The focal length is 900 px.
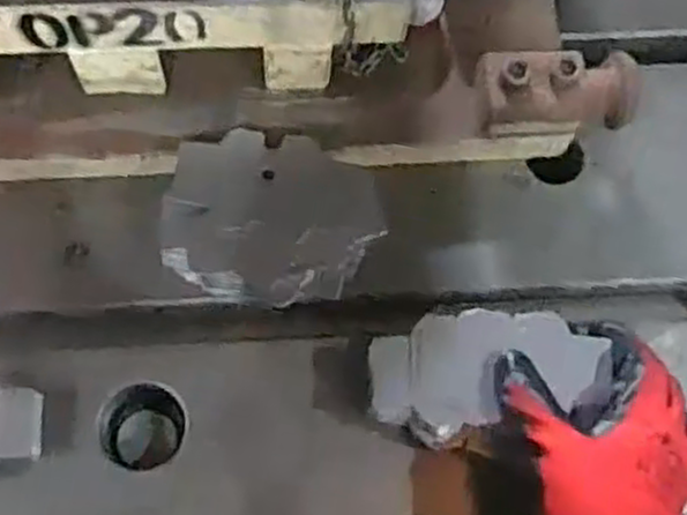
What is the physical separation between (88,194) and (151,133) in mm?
57

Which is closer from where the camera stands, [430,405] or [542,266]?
[430,405]

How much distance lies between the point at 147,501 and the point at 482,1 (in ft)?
1.258

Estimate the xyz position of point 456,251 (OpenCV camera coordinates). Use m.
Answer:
(0.071, -0.004, 0.565)

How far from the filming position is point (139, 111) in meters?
0.552

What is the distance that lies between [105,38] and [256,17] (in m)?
0.085

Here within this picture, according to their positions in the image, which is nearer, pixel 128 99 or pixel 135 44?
pixel 135 44

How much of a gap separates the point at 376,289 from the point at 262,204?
8.9 centimetres

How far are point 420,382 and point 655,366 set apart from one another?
5.04 inches

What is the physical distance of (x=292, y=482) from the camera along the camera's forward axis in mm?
541

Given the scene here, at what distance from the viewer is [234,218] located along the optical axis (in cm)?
51.7

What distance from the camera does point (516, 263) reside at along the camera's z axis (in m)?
0.570

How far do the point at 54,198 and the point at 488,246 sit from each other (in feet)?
0.903

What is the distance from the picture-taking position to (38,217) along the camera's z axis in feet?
1.841

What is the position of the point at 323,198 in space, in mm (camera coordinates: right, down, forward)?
(-11, -35, 523)

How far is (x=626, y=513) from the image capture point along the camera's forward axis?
442 millimetres

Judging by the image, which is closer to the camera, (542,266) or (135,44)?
(135,44)

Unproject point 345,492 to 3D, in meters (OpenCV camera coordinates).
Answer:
(0.001, 0.141, 0.537)

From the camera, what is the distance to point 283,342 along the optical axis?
55.2 cm

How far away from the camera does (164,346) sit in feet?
1.817

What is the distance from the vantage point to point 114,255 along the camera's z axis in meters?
0.562
